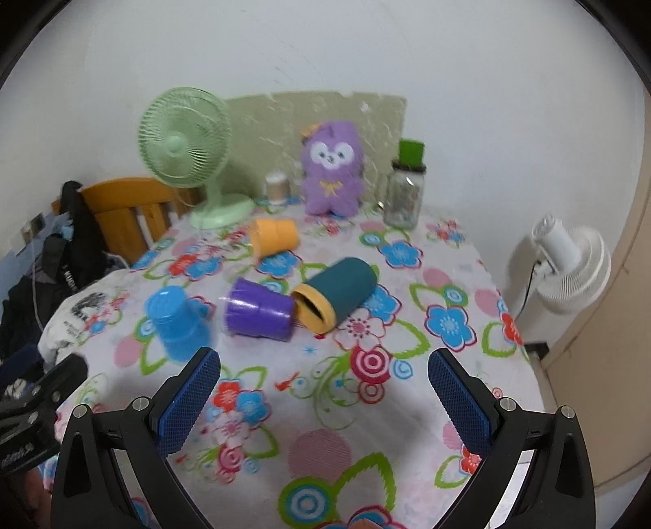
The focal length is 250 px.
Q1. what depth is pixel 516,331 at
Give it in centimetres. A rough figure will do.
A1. 30 centimetres

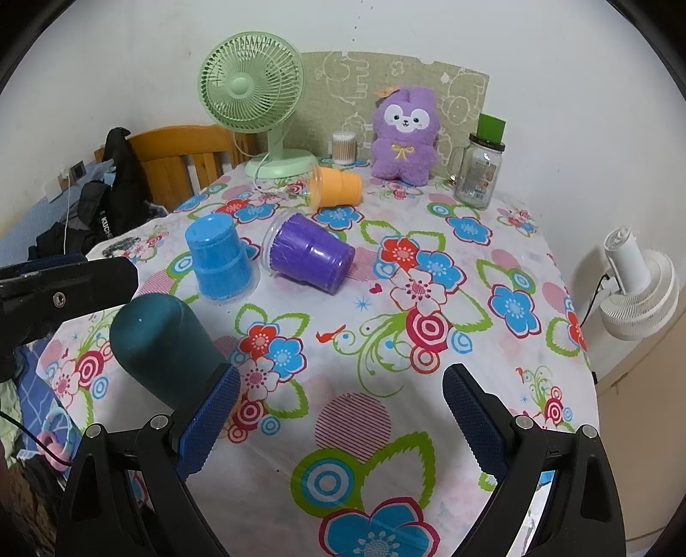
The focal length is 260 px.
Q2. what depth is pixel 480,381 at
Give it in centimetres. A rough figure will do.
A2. 21 centimetres

